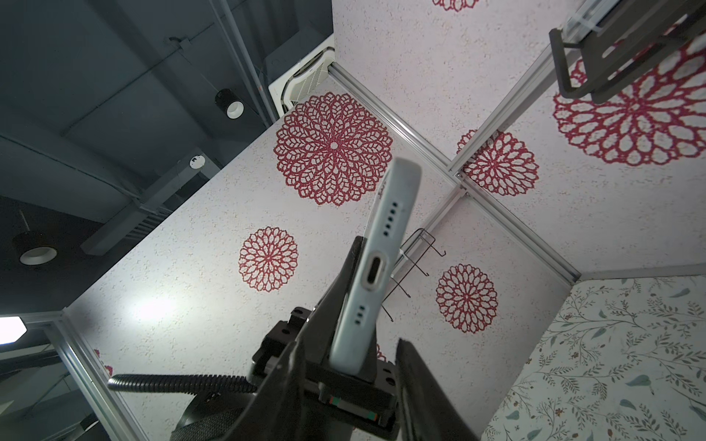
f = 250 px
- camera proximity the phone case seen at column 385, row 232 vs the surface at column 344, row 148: The phone case seen at column 385, row 232.
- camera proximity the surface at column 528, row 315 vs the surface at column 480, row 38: The surface at column 480, row 38.
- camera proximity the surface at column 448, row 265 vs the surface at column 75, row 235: The surface at column 448, row 265.
